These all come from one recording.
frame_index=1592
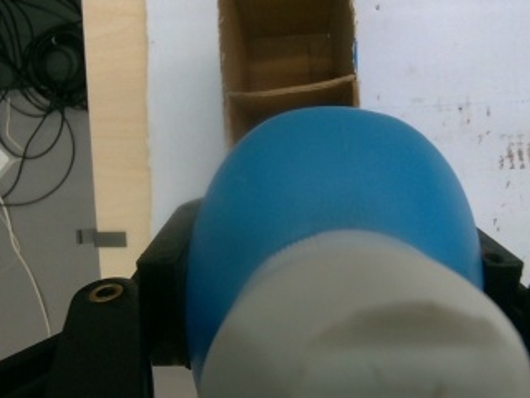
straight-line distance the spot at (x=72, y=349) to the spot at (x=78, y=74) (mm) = 1248
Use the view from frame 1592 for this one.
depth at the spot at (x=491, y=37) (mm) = 397
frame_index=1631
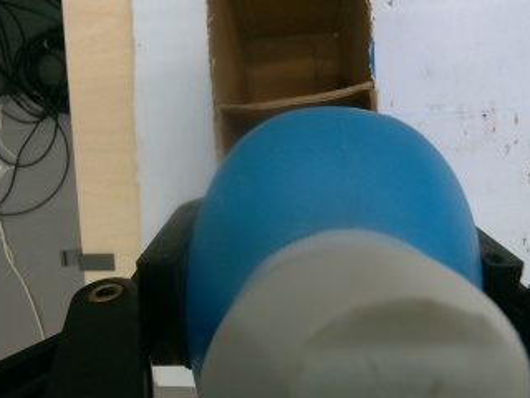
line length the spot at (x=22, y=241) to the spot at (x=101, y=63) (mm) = 994
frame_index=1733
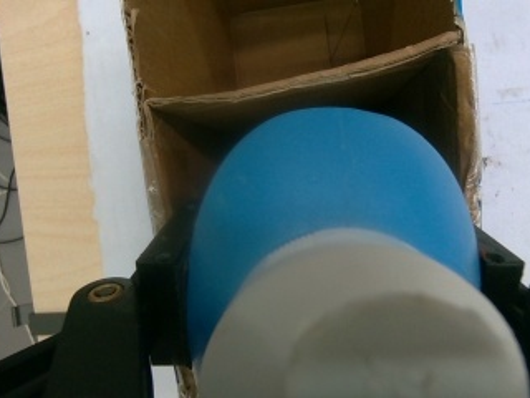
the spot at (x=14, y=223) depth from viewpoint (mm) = 1074
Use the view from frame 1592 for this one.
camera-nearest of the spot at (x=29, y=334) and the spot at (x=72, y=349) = spot at (x=72, y=349)
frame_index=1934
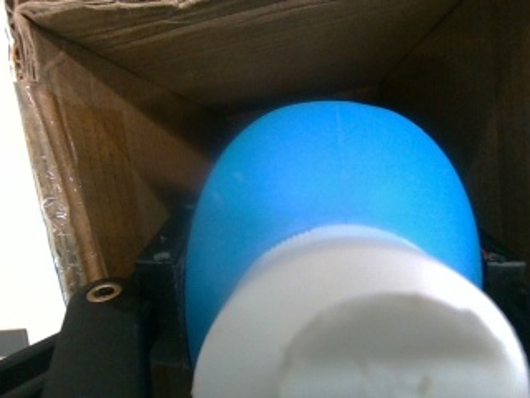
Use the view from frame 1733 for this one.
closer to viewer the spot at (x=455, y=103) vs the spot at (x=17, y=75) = spot at (x=455, y=103)
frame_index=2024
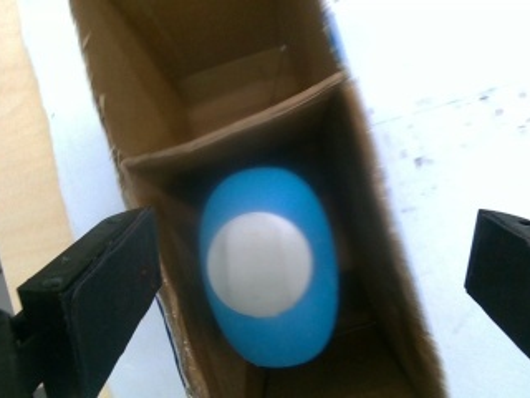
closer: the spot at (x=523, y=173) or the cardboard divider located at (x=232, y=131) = cardboard divider located at (x=232, y=131)
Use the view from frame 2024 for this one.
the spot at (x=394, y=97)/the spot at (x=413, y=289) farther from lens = spot at (x=394, y=97)
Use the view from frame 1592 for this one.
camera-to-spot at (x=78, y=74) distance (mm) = 1115
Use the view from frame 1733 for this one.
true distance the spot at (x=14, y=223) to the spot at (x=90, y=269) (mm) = 948
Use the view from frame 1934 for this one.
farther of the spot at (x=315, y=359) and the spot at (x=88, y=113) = spot at (x=88, y=113)
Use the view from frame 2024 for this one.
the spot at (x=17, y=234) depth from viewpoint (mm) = 345
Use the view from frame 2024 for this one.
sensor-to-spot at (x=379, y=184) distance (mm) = 139
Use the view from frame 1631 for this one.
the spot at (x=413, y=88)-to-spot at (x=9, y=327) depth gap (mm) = 834
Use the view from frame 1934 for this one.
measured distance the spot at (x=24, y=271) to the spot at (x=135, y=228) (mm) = 246
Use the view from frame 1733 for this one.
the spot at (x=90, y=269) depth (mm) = 325
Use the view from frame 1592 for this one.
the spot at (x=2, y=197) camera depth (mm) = 1208
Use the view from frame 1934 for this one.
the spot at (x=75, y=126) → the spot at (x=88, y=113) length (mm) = 6
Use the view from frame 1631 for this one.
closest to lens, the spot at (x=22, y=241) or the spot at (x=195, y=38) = spot at (x=195, y=38)
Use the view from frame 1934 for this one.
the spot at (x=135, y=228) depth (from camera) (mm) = 86
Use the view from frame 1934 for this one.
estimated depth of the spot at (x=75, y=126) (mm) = 73
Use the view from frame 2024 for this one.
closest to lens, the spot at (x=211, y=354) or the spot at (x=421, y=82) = spot at (x=211, y=354)
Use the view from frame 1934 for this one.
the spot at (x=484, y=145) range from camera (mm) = 92
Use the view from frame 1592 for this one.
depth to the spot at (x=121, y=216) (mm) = 482
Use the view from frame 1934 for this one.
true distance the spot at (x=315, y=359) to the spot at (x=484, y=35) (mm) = 85
